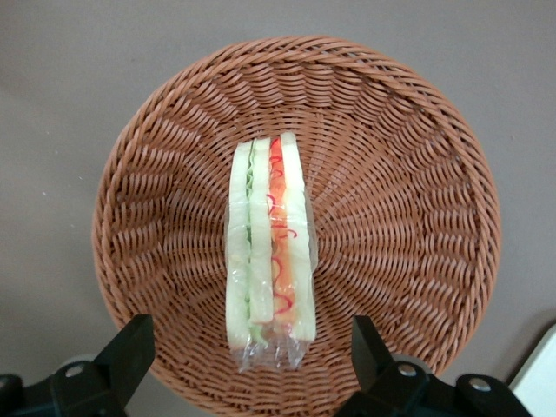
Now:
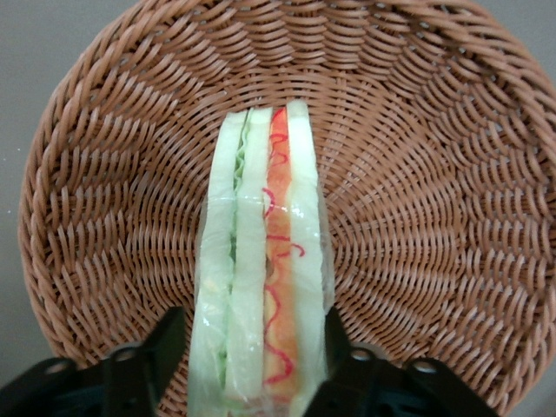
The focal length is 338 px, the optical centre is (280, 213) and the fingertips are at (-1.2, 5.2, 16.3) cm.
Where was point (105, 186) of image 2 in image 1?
[149, 201]
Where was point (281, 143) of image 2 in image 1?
[278, 163]
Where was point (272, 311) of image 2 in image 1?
[277, 271]
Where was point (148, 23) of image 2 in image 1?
[184, 88]
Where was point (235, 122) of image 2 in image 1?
[244, 149]
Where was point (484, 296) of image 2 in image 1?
[438, 269]
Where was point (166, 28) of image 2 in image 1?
[195, 89]
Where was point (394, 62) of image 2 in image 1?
[356, 101]
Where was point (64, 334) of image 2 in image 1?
[125, 311]
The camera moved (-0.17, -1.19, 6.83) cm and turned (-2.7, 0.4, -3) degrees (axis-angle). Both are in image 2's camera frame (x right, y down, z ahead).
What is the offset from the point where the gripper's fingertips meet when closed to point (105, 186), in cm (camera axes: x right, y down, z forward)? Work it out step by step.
Match in image 1: (149, 201)
Lens distortion: small
Corrected for the turn = (149, 201) rotated by (2.7, -0.4, 3) degrees = (147, 178)
Parallax in x = 147 - 105 = 42 px
Pixels from centre = 147 - 280 = -133 px
Depth = (focal length · move right - pixels from centre · move ahead) / parallax = (338 · (-0.17) - (-133) · 6.83) / 42 = (-57.46 - (-908.39)) / 42 = 850.93 / 42 = 20.3 cm
Right of the camera = (x - centre x) · depth / focal length = (105 - 280) · 20.3 / 338 = -10.5 cm
Down from the camera = (y - centre y) · depth / focal length = (186 - 213) · 20.3 / 338 = -1.6 cm
Offset = (right, down, depth) - fingertips = (-10.5, -1.6, 20.3) - (-1.2, 5.2, 16.3) = (-9.3, -6.8, 4.0) cm
Would the fingertips close on that exact spot? no
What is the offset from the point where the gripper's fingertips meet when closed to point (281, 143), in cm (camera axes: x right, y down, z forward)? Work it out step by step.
Match in image 1: (278, 163)
Lens distortion: small
Corrected for the turn = (278, 163) rotated by (2.7, -0.4, 3) degrees = (279, 147)
Parallax in y = 147 - 143 = 4 px, too small to triangulate
Estimated depth ≈ 15.2 cm
Right of the camera = (x - centre x) · depth / focal length = (281 - 280) · 15.2 / 338 = 0.0 cm
Down from the camera = (y - centre y) · depth / focal length = (143 - 213) · 15.2 / 338 = -3.1 cm
Offset = (right, down, depth) - fingertips = (0.0, -3.1, 15.2) - (-1.2, 5.2, 16.3) = (1.2, -8.3, -1.1) cm
Would the fingertips close on that exact spot? no
